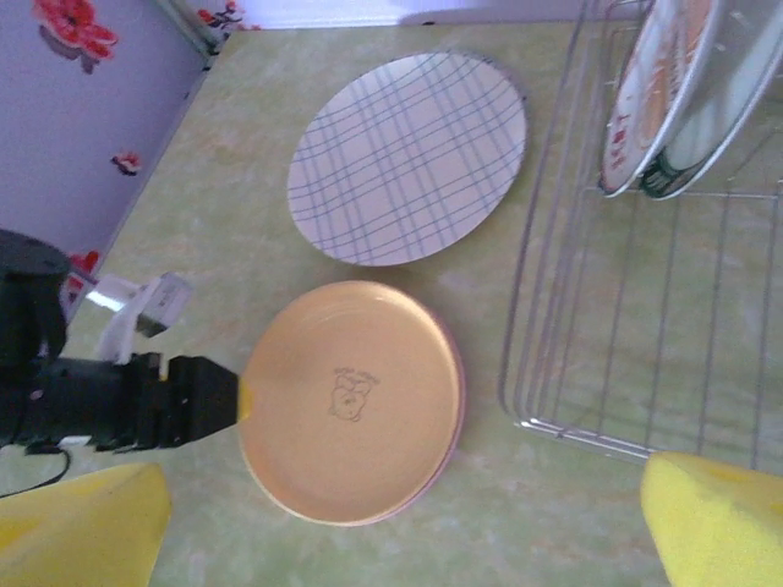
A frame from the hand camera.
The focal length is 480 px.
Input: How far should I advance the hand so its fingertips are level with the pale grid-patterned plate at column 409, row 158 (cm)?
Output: 42.6 cm or so.
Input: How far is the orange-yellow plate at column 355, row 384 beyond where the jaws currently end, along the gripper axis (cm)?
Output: Close to 28.8 cm.
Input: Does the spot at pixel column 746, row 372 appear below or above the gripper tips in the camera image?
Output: In the camera image, the spot at pixel column 746, row 372 is above the gripper tips.
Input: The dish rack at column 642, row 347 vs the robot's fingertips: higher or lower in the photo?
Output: In the photo, the dish rack at column 642, row 347 appears higher than the robot's fingertips.
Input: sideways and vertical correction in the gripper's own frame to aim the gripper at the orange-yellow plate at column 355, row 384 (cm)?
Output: Move 3.8 cm left and 18.2 cm down.
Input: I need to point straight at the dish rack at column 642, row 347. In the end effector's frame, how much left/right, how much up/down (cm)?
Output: The gripper should go 18.5 cm right and 11.4 cm down.
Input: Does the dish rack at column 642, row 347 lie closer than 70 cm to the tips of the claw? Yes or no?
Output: yes
